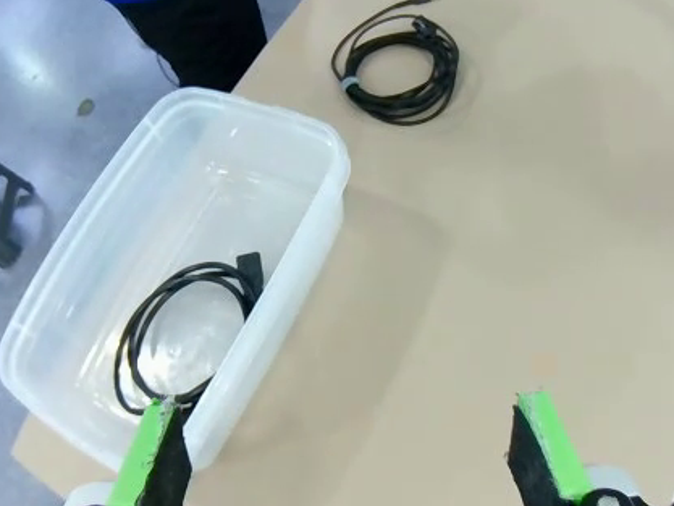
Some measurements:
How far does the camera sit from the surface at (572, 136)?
around 58.5 centimeters

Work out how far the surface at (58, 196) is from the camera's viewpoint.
around 185.9 centimeters

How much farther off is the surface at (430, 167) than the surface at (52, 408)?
around 14.6 centimeters

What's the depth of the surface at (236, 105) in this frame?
around 53.0 centimeters

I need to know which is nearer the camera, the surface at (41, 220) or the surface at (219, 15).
the surface at (219, 15)

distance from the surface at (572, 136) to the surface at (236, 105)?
around 35.0 centimeters

